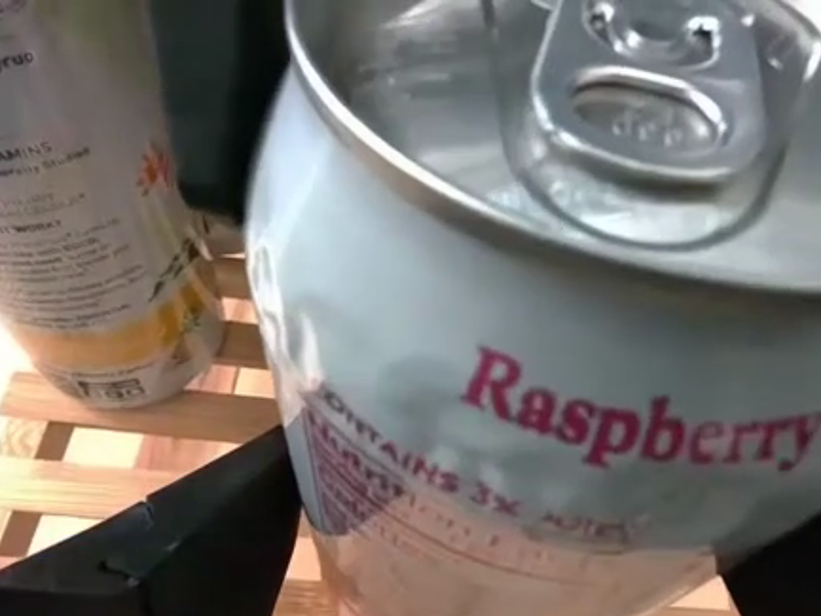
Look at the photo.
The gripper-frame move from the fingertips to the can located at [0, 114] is 81 mm to the left, 57 mm up and 7 mm forward.
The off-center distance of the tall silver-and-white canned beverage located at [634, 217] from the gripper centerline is 7 mm to the right.
